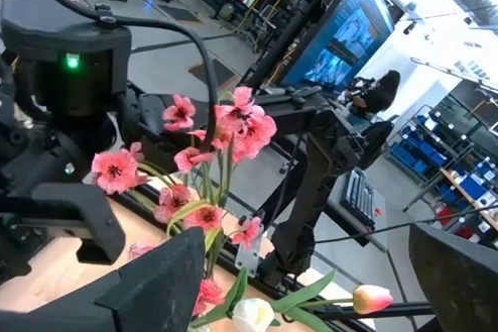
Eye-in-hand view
the broad leaf at (297,297) forward separation from the gripper tips along the gripper's pointing direction	216 mm
